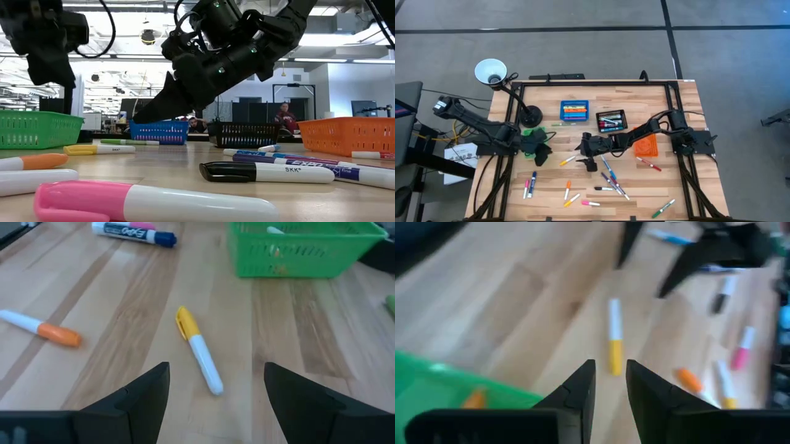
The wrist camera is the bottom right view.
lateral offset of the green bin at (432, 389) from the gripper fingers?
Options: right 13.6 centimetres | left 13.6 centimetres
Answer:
left 13.6 centimetres
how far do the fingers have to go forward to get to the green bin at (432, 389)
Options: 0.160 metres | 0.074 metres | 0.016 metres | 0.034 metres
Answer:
0.034 metres
